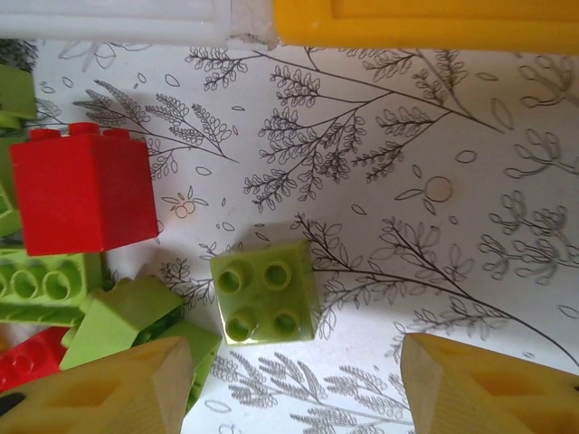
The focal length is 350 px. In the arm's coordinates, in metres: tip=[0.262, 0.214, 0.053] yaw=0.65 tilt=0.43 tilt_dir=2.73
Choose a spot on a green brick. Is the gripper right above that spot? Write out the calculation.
Green brick: pixel (264, 291)
Where the gripper would land: (310, 321)
Error right in the picture: about -0.016 m
Error up in the picture: about 0.009 m
Picture right, in the arm's axes = (cos(yaw), sin(yaw)) = (cos(0.65), sin(0.65)) = (0.796, 0.605)
Picture up, in the arm's axes = (-sin(yaw), cos(yaw)) = (-0.605, 0.796)
Move = error right * picture right + error up * picture up = -0.016 * (0.796, 0.605) + 0.009 * (-0.605, 0.796) = (-0.018, -0.003) m
Goal = tip + move = (0.262, 0.214) + (-0.018, -0.003) = (0.244, 0.211) m
Length of the move = sqrt((-0.018)^2 + (-0.003)^2) = 0.018 m
Lined up (within 0.02 m)? 0.018 < 0.02, so yes
